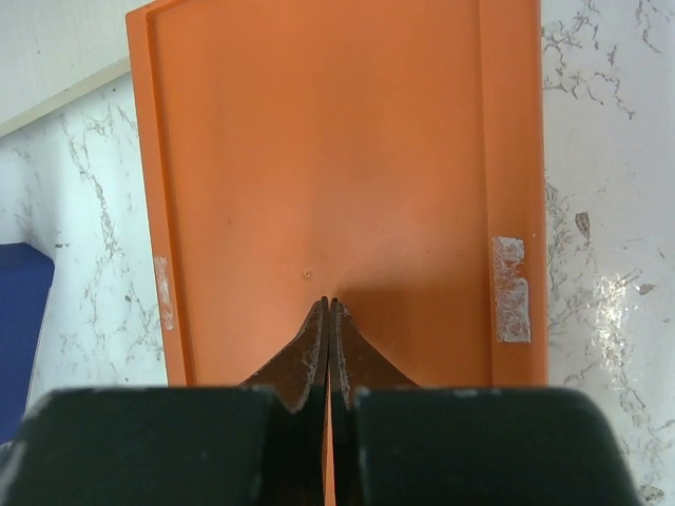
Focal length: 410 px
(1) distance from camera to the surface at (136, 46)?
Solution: 17.7cm
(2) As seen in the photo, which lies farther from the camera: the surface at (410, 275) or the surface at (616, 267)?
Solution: The surface at (616, 267)
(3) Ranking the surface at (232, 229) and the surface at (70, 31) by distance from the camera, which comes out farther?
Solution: The surface at (70, 31)
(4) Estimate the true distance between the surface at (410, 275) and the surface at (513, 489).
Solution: 11.0cm
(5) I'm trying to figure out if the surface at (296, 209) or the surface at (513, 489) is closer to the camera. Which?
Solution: The surface at (513, 489)
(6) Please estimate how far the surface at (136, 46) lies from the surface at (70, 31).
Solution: 21.3cm
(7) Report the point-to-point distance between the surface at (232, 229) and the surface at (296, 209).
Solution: 3.3cm
